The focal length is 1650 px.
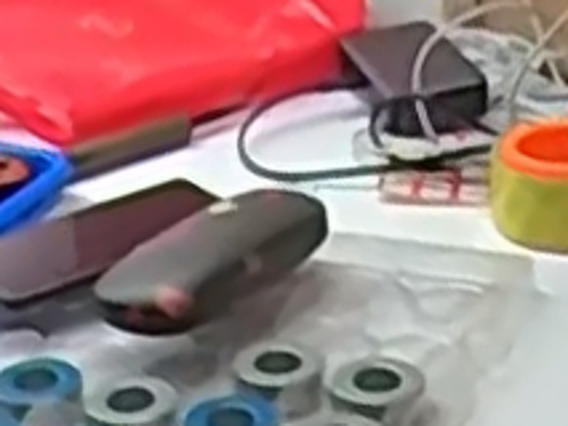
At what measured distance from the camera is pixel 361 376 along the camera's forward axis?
0.80m

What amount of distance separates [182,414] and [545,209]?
280mm

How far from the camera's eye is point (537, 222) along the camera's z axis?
95.6cm

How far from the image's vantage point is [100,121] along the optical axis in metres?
1.10

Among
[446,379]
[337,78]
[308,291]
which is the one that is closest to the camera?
[446,379]

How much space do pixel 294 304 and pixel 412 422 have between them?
0.14m

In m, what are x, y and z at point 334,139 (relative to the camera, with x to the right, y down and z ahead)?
(0.034, -0.049, 1.117)

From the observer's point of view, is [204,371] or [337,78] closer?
[204,371]

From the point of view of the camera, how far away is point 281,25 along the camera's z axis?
1.22 m

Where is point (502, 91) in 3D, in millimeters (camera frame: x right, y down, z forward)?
(153, -85, 1173)

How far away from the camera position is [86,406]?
79.2 cm

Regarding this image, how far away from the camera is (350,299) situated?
88.6 cm

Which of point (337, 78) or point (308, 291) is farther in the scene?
point (337, 78)

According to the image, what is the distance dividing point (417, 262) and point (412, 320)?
59mm

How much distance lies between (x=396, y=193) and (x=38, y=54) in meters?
0.30

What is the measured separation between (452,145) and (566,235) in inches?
5.37

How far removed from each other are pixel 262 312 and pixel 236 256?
0.115ft

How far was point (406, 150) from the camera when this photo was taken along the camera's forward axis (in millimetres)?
1080

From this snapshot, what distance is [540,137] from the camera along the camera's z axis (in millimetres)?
974

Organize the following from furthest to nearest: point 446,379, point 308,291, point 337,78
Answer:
point 337,78 > point 308,291 > point 446,379

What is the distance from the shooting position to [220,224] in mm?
879

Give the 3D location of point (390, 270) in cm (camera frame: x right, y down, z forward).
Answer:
(5.8, 3.1, 90.8)
